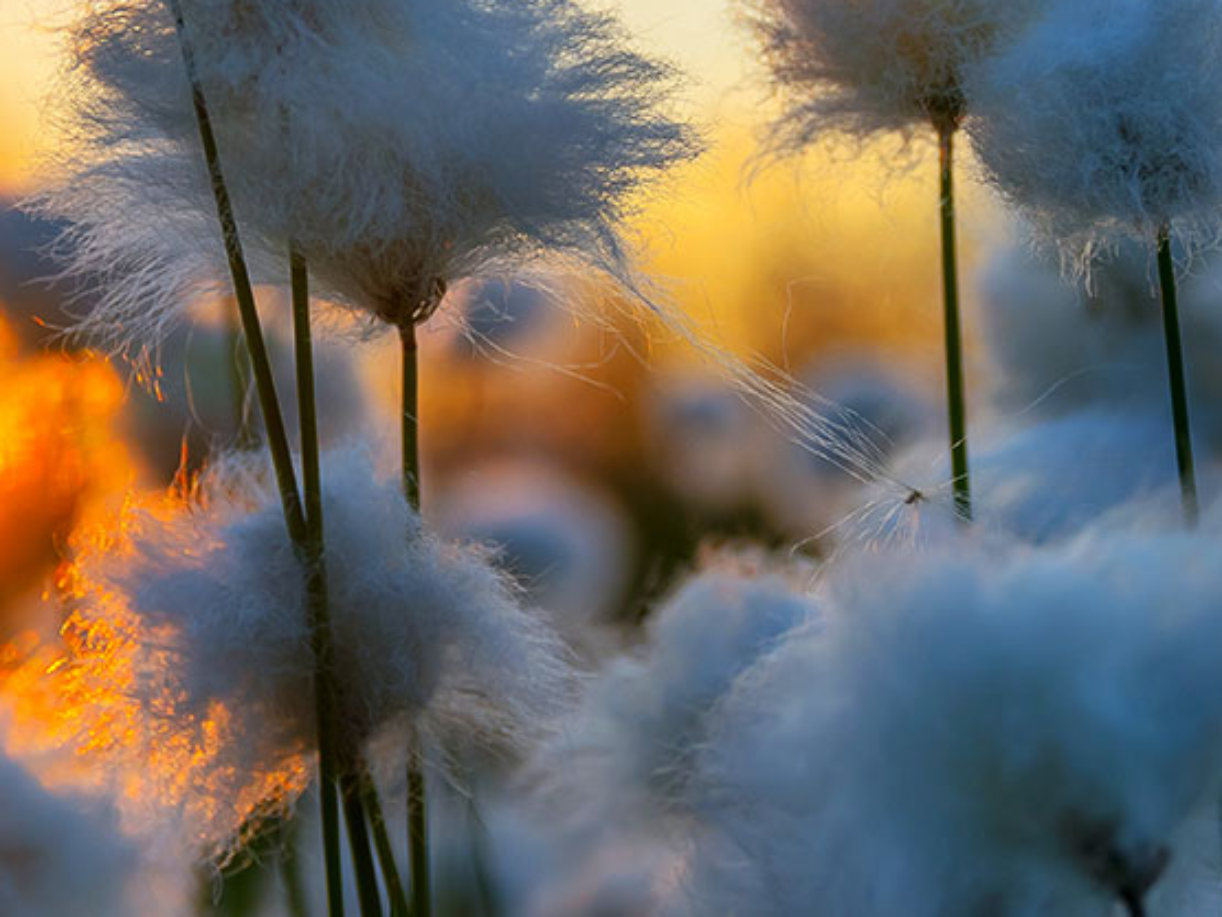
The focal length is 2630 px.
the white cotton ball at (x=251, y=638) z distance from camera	0.200 metres.
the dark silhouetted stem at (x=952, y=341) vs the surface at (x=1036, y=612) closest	The surface at (x=1036, y=612).
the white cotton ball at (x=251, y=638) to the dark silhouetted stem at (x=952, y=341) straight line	0.062 metres.
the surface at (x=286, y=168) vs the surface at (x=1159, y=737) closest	The surface at (x=1159, y=737).
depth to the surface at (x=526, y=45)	0.197 metres.
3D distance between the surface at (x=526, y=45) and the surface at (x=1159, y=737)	0.080 metres.
